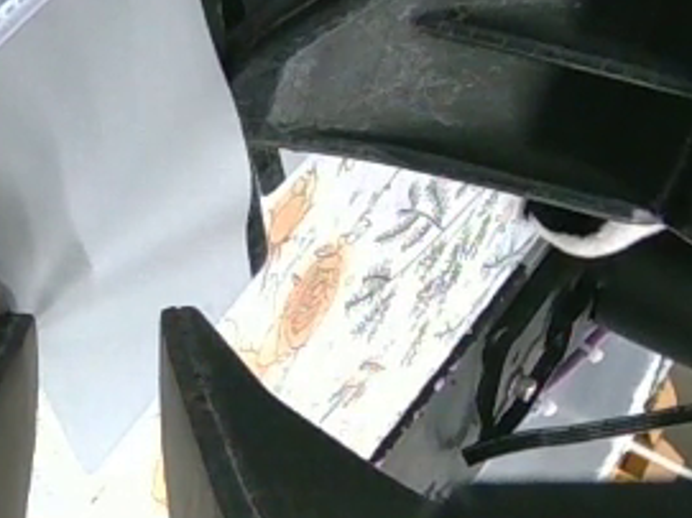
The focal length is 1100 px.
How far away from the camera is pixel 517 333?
440mm

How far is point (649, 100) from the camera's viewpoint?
19.3 centimetres

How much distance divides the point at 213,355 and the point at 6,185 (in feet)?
0.13

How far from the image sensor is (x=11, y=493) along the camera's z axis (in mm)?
134

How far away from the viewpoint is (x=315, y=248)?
261 millimetres

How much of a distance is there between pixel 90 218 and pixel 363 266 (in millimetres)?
145

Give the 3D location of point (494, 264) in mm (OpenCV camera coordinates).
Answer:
(49, 1, 408)

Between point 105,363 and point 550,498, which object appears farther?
point 105,363

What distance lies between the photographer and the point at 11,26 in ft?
0.42

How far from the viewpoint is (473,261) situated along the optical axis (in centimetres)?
38.0

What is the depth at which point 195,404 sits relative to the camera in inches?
4.21

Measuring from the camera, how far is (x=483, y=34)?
0.579 ft

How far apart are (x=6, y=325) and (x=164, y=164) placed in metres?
0.04

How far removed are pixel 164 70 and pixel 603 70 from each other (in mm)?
72

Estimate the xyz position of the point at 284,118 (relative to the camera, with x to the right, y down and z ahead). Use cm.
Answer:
(-1.0, -2.2, 17.3)

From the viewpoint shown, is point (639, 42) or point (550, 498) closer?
point (550, 498)

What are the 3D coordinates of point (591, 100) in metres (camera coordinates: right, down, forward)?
(0.040, -0.027, 0.194)

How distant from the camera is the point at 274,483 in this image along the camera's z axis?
0.09m

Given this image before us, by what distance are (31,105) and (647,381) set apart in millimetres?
440

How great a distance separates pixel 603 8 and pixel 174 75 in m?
0.07
